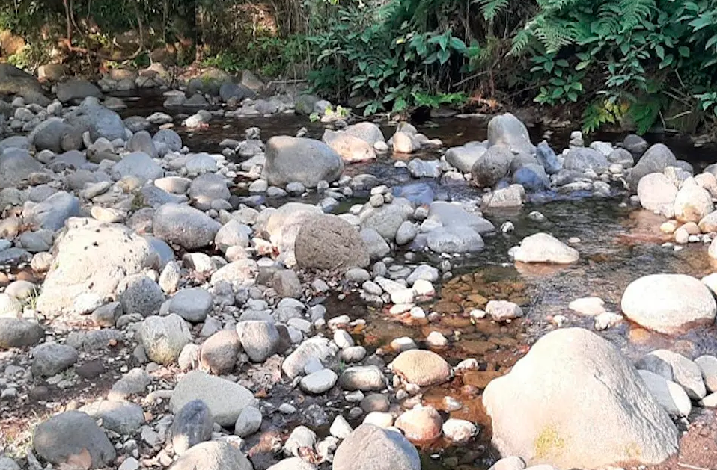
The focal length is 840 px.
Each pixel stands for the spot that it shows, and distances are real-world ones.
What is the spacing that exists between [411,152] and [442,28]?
2018 mm

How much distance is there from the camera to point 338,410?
10.5 feet

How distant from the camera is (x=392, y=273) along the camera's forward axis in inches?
179

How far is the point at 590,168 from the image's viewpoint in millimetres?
6538

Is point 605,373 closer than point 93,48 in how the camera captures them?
Yes

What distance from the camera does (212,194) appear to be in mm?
5955

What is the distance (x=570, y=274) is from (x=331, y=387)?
5.71 ft

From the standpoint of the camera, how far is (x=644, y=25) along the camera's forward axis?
24.6 ft

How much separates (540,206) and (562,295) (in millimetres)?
1635

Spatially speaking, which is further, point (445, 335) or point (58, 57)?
point (58, 57)

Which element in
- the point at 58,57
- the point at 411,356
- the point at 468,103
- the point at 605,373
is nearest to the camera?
the point at 605,373

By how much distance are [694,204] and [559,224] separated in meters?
0.85

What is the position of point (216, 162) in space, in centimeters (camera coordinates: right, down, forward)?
(-119, -61, 703)

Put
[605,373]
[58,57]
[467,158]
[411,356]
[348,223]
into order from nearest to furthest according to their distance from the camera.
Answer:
1. [605,373]
2. [411,356]
3. [348,223]
4. [467,158]
5. [58,57]

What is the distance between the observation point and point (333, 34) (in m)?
9.18

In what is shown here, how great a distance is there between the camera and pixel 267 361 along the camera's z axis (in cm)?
354

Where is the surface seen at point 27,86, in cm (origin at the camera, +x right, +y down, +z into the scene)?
(-389, -175, 994)

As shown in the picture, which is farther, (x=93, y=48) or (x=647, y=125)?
(x=93, y=48)

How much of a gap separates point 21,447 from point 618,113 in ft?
21.4

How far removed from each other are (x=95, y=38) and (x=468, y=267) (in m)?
8.41

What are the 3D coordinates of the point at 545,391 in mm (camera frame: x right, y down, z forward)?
(651, 545, 2888)

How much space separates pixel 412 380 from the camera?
3.36m

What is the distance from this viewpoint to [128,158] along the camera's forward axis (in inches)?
266
